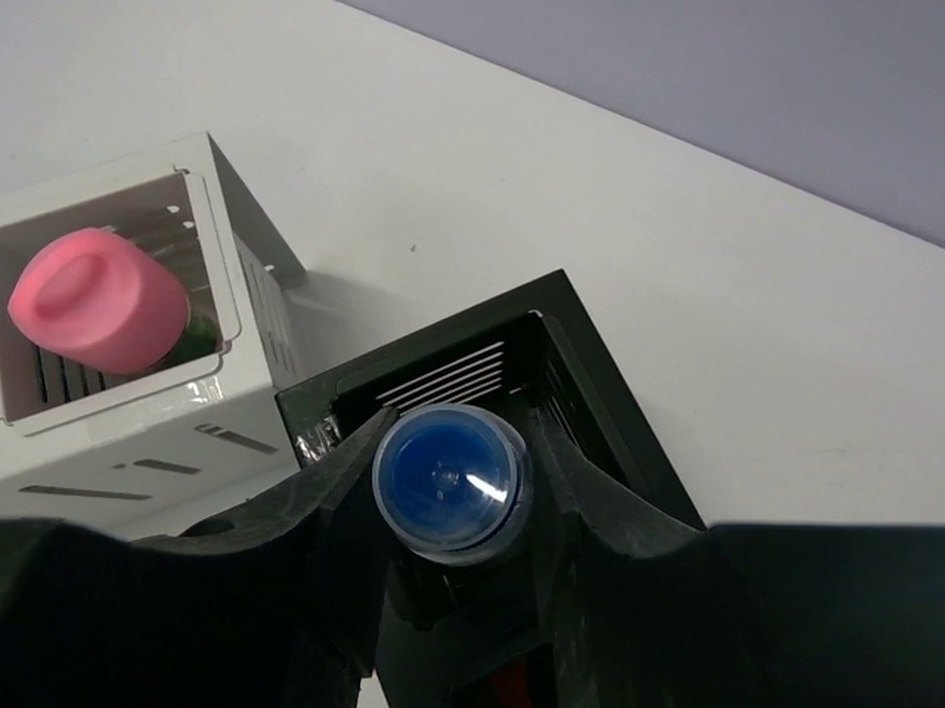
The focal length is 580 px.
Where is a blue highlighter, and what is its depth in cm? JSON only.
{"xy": [451, 478], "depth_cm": 11.3}
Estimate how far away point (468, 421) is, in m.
0.116
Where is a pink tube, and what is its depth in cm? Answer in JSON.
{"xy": [96, 303], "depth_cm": 17.7}
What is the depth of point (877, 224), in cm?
35.2
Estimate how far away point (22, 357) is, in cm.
19.6
